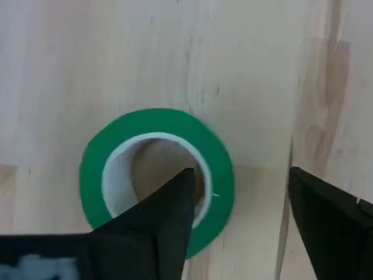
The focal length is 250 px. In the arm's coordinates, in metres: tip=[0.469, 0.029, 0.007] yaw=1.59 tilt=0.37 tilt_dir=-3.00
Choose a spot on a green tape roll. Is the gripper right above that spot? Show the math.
Green tape roll: pixel (218, 183)
Where the gripper would land: (246, 179)
Error right in the picture ~ -0.013 m
Error up in the picture ~ 0.002 m
Picture right, in the arm's axes = (cos(yaw), sin(yaw)) = (cos(1.59), sin(1.59)) = (-0.019, 1.000)
Picture up, in the arm's axes = (-sin(yaw), cos(yaw)) = (-1.000, -0.019)
Move = error right * picture right + error up * picture up = -0.013 * (-0.019, 1.000) + 0.002 * (-1.000, -0.019) = (-0.002, -0.013) m
New position = tip + move = (0.469, 0.029) + (-0.002, -0.013) = (0.467, 0.016) m
Distance to move = sqrt((-0.002)**2 + (-0.013)**2) = 0.013 m
Lined up (within 0.02 m)? 0.013 < 0.02, so yes
